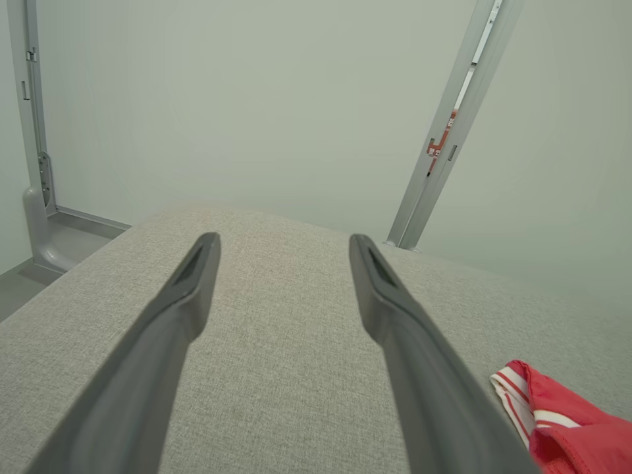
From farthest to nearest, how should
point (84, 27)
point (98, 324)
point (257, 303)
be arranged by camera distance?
point (84, 27) → point (257, 303) → point (98, 324)

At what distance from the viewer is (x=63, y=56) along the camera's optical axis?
0.709 m

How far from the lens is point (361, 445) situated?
22.9 centimetres

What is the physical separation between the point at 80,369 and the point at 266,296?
0.565 feet

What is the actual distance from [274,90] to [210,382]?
25.79 inches

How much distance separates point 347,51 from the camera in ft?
2.207

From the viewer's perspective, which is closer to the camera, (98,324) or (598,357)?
(98,324)

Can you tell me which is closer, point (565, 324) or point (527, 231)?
point (565, 324)

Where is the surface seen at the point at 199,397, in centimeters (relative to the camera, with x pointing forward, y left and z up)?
(22.5, 8.4, -11.7)

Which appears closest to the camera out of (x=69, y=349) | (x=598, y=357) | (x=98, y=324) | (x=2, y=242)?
(x=69, y=349)

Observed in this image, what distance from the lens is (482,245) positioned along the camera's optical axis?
83.1 cm

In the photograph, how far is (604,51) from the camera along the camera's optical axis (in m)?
0.635

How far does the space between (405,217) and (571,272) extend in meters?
0.413

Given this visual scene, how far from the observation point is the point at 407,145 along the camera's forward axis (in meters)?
0.748

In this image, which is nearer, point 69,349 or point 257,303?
point 69,349

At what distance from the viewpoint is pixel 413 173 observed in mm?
774

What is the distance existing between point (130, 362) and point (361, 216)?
791 millimetres

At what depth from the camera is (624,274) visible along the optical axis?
823 mm

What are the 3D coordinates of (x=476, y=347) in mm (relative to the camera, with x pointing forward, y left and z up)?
(344, -159, -110)

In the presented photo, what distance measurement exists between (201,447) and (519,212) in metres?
0.817

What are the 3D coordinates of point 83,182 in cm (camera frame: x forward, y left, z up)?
(85.8, 68.4, 16.3)

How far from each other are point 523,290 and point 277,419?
0.432 metres

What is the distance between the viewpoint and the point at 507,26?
63.4 centimetres
